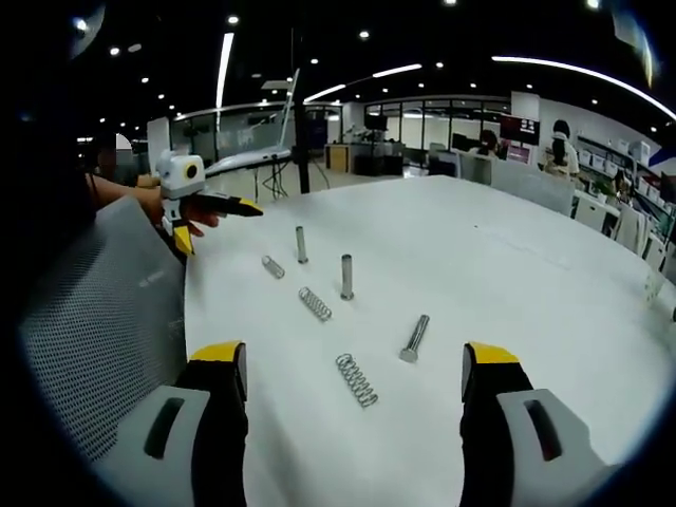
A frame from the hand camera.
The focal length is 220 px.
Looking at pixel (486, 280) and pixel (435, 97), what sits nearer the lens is pixel (486, 280).
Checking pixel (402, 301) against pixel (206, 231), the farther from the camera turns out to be pixel (206, 231).
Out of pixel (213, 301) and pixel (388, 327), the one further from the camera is pixel (213, 301).
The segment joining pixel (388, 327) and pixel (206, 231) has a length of 0.481 meters.
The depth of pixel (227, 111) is 4.190 meters.
